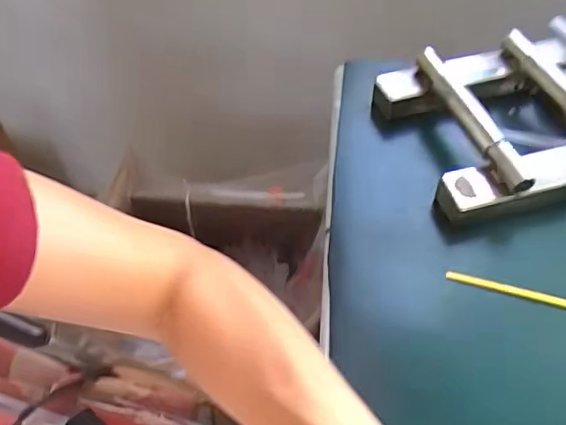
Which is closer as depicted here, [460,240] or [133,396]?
[460,240]

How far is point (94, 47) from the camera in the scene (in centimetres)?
165.7

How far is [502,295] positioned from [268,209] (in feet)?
1.80

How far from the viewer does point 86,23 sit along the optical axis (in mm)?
1587

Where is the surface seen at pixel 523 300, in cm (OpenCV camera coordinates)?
(17.7, 6.6, 40.4)

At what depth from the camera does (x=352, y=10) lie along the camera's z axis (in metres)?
1.31

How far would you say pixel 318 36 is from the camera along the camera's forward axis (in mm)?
1445

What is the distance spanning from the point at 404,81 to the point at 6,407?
539 millimetres

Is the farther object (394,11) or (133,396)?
(394,11)

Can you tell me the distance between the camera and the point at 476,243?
43.9 centimetres

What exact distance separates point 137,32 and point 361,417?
1.49 m

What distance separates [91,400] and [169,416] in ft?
0.28

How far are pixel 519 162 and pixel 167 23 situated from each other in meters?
1.22

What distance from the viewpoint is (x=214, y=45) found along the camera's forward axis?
150.5 cm

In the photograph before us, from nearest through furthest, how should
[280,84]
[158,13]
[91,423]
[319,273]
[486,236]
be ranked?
1. [486,236]
2. [91,423]
3. [319,273]
4. [158,13]
5. [280,84]

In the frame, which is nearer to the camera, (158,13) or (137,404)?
(137,404)

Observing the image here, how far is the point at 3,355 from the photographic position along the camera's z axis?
637 millimetres

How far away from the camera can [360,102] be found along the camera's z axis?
54.9cm

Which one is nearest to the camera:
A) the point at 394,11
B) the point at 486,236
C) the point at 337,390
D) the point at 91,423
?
the point at 337,390

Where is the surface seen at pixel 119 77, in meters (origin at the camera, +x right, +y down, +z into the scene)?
(-0.510, -0.416, 1.713)

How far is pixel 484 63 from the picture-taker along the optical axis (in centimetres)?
54.3

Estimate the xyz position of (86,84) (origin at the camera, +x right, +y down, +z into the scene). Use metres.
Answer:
(-0.636, -0.410, 1.775)

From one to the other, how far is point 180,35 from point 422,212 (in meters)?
1.22
